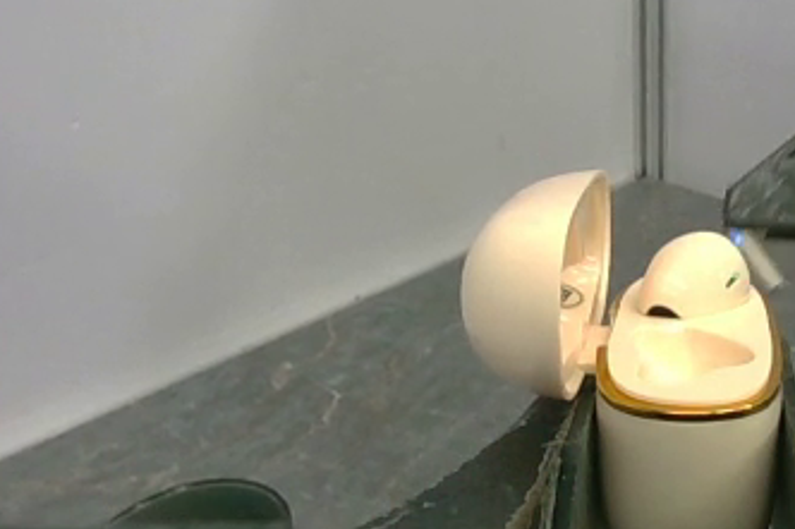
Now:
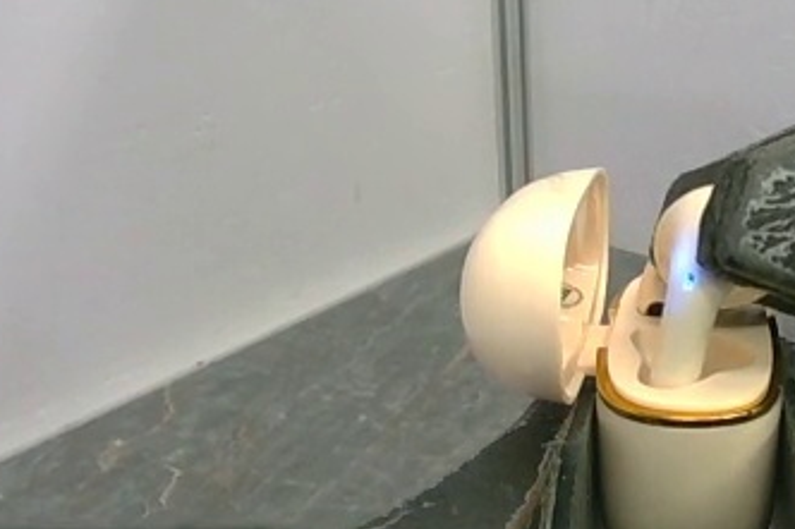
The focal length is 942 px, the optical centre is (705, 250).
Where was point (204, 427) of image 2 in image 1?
[361, 356]
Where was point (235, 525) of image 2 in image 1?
[386, 447]
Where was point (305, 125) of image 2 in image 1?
[456, 79]
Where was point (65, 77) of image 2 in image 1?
[249, 33]
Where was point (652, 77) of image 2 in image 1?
[786, 38]
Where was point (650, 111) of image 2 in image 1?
[782, 71]
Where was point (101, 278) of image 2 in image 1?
[275, 217]
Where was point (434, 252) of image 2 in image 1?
hidden
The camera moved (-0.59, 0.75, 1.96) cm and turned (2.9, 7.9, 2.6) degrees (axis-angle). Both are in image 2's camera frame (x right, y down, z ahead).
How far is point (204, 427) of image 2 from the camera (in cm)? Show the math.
Same point in image 1: (361, 356)
Lens distortion: small
Corrected for the turn = (361, 356) rotated by (-2.9, -7.9, -2.6) degrees = (208, 433)
Parallax in y = 433 - 427 = 6 px, too small to triangulate
Depth by eye ≈ 66.6 cm
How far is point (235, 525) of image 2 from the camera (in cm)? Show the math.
Same point in image 1: (386, 447)
Lens distortion: small
Corrected for the turn = (386, 447) rotated by (-2.9, -7.9, -2.6) degrees = (239, 529)
Parallax in x = 239 - 235 = 4 px, too small to triangulate
Depth by eye ≈ 57.2 cm
